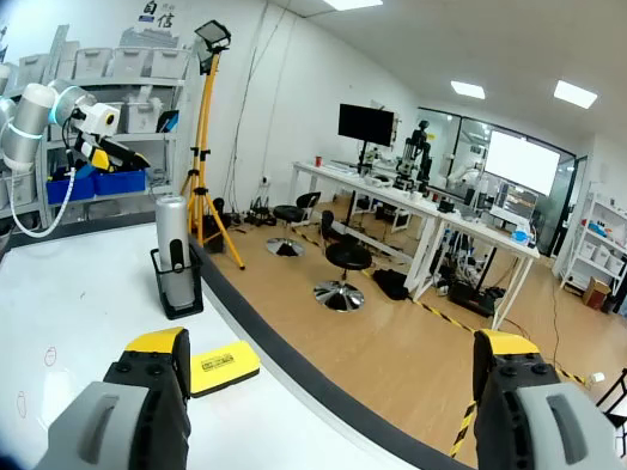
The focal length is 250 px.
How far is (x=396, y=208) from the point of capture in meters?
3.329

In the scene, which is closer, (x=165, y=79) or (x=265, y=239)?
(x=165, y=79)

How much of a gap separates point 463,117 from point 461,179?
311.0 centimetres

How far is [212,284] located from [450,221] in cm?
155.3

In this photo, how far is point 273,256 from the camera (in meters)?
2.225

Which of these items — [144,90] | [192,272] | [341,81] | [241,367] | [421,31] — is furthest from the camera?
[341,81]

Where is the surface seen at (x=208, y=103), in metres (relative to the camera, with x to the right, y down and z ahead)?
(-0.750, -0.905, 1.486)

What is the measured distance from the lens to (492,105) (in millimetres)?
3663

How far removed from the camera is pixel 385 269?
233.2cm

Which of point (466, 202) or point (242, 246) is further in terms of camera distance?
point (466, 202)

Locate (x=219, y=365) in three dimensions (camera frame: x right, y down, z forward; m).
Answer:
(-0.124, 0.169, 0.280)

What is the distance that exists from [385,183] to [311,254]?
94.4 centimetres

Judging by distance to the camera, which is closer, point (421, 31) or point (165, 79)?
point (165, 79)

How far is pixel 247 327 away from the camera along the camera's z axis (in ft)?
1.296

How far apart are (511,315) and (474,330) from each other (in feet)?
2.182

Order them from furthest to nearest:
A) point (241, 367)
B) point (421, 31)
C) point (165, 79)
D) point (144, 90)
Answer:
point (421, 31) > point (165, 79) > point (144, 90) > point (241, 367)

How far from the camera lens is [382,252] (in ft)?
8.864

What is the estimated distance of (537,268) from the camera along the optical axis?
2.928 meters

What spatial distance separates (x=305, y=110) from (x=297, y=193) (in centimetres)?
111.5

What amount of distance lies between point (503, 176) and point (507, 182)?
0.062 meters

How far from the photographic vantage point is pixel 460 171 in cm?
248.8

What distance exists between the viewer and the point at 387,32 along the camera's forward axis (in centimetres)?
241.3

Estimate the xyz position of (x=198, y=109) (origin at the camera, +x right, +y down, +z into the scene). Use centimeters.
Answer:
(-114.7, -119.9, 205.3)
